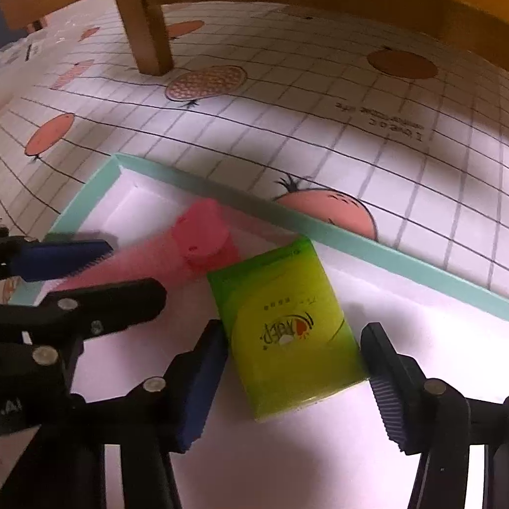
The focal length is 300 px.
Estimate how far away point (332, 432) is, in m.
0.105
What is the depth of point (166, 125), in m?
0.195
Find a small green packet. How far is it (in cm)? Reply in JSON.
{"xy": [295, 352], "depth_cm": 10.5}
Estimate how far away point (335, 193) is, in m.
0.156
